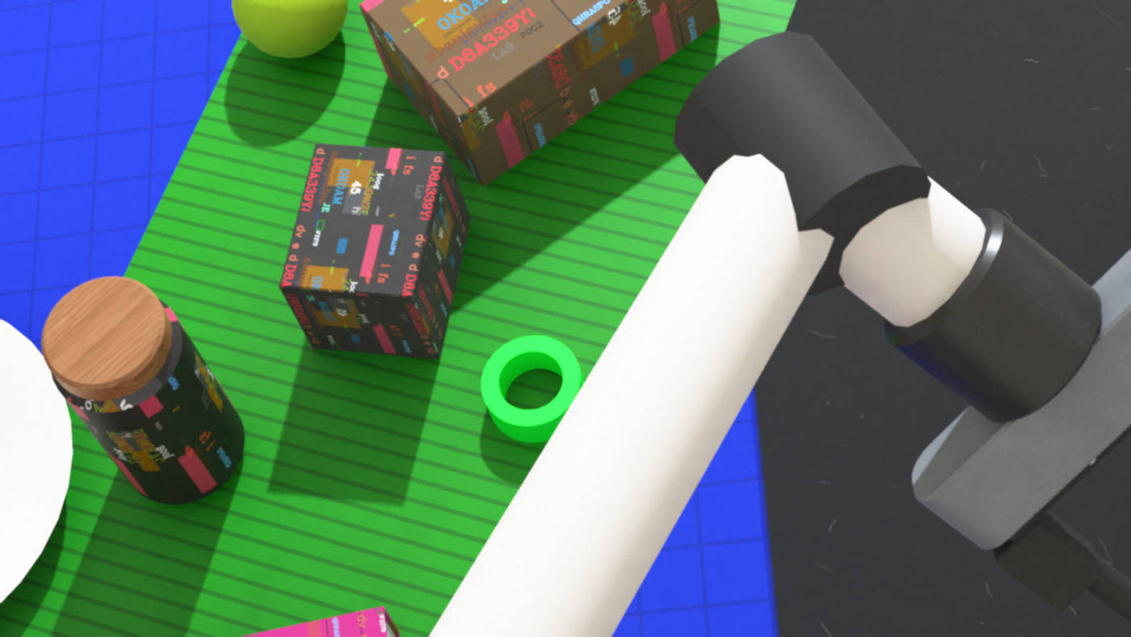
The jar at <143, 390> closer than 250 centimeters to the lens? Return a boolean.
True
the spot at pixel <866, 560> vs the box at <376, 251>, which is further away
The spot at pixel <866, 560>.
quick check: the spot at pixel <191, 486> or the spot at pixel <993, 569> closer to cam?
The spot at pixel <191, 486>.
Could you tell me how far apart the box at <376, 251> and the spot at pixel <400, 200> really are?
Approximately 3.0 centimeters.
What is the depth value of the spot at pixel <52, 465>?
Approximately 119.2 centimeters.
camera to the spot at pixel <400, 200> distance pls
Approximately 117.3 centimeters.
